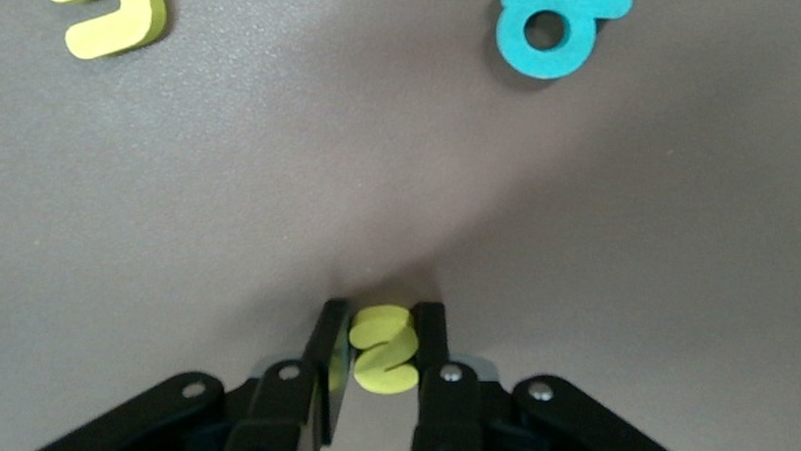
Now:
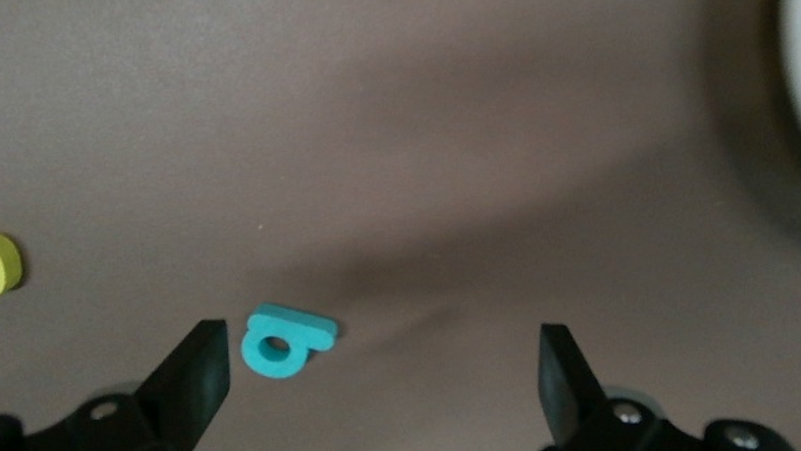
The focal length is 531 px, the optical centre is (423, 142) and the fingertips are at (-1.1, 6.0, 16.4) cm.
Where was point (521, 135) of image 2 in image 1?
out of view
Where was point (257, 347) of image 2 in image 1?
[522, 33]
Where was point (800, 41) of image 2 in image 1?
out of view
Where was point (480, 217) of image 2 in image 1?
out of view
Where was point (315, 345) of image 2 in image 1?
[606, 10]
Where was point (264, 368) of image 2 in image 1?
[535, 64]
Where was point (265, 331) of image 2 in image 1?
[531, 4]
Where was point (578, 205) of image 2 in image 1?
out of view
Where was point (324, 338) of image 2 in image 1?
out of view
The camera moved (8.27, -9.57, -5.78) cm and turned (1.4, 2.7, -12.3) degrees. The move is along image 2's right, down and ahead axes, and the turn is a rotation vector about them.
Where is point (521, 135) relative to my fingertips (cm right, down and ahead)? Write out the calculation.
Match in image 1: out of view, so can't triangulate
Depth by eye ≈ 18.5 cm
Right of the camera = (x - centre x) * depth / focal length = (521 - 423) * 18.5 / 531 = 3.4 cm
Down from the camera = (y - centre y) * depth / focal length = (135 - 142) * 18.5 / 531 = -0.2 cm
Offset = (right, down, depth) - fingertips = (3.4, -0.2, 18.5) - (-1.1, 6.0, 16.4) = (4.5, -6.2, 2.1) cm
Between the fingers? no
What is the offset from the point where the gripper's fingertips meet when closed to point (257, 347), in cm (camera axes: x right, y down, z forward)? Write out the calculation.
Match in image 1: (522, 33)
Lens distortion: small
With the camera's turn undone = (522, 33) rotated by (-1.4, -2.7, 12.3) degrees = (515, 68)
Disparity in y = 68 - 347 = -279 px
Pixels from centre = 68 - 142 = -74 px
Depth = (focal length * move down - pixels from centre * move ahead) / disparity = (531 * (-9.57) - (-74) * (-5.78)) / (-279) = (-5081.67 - 427.72) / (-279) = -5509.39 / (-279) = 19.7 cm
Right of the camera = (x - centre x) * depth / focal length = (257 - 423) * 19.7 / 531 = -6.2 cm
Down from the camera = (y - centre y) * depth / focal length = (347 - 142) * 19.7 / 531 = 7.6 cm
Offset = (right, down, depth) - fingertips = (-6.2, 7.6, 19.7) - (-1.1, 6.0, 16.4) = (-5.1, 1.6, 3.3) cm
Between the fingers? no
